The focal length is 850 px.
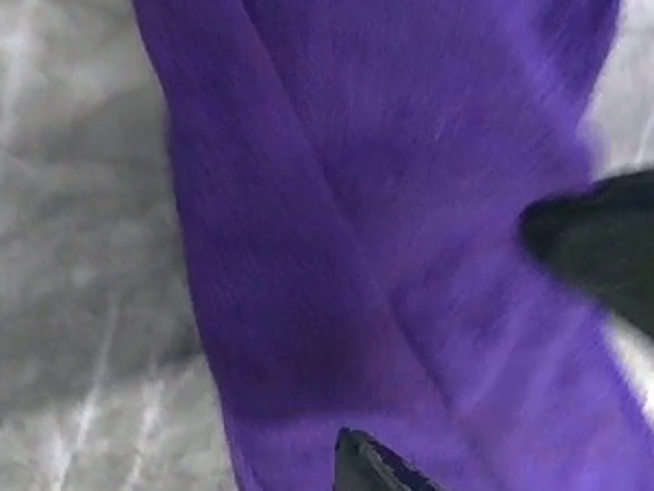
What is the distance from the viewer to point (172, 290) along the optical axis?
0.17 meters

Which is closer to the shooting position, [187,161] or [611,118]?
[187,161]

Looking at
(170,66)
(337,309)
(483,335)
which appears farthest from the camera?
(483,335)

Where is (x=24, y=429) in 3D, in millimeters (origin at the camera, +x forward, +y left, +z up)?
(164, 61, -37)

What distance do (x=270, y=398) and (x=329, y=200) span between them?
4.1 centimetres

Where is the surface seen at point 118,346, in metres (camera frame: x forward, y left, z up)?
(0.168, 0.042, -0.020)

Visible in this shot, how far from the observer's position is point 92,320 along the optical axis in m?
0.16

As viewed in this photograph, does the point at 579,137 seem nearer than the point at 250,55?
No

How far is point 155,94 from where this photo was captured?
0.506ft

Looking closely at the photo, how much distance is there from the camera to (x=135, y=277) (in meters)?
0.17

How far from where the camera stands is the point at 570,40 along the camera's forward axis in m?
0.19

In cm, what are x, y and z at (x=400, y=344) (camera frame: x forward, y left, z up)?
(18.6, -1.5, -2.1)

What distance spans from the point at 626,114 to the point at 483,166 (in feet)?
0.17

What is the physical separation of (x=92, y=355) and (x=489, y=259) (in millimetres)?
89

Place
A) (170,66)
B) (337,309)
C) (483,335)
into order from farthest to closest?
(483,335)
(337,309)
(170,66)

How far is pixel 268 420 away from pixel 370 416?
2.3cm

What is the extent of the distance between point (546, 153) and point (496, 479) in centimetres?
8.2

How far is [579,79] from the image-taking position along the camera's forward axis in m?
0.20

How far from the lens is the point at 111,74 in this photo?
149 millimetres

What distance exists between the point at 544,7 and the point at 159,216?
89mm

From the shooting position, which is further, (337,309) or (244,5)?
(337,309)

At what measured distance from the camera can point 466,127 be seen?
0.590 feet

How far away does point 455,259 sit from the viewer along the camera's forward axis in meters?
0.19
